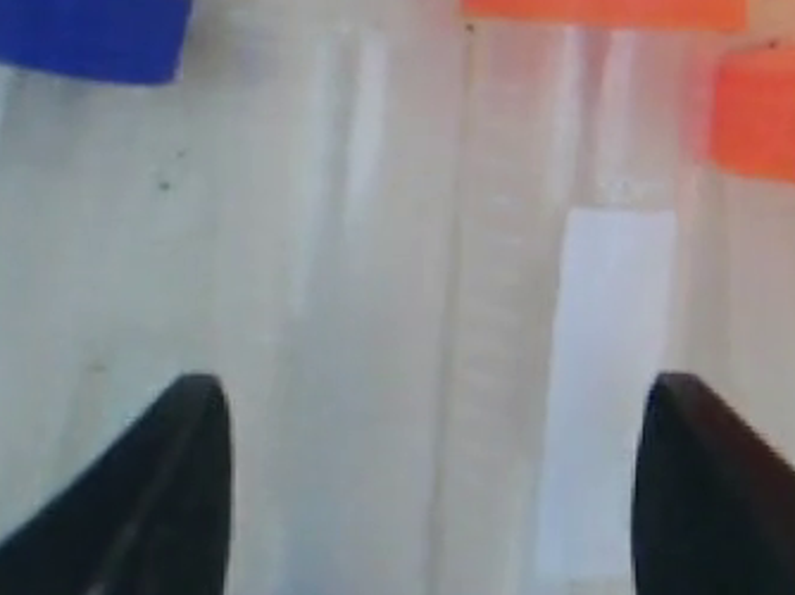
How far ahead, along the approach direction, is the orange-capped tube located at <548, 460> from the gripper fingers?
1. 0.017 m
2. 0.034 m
2
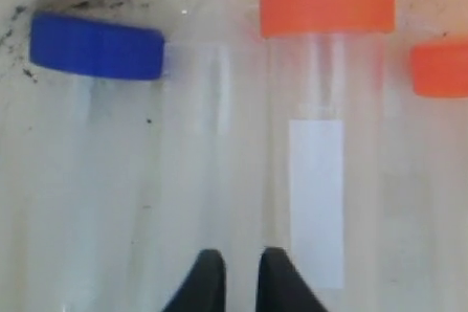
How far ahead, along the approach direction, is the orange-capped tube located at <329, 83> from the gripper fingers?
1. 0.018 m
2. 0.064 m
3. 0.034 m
3
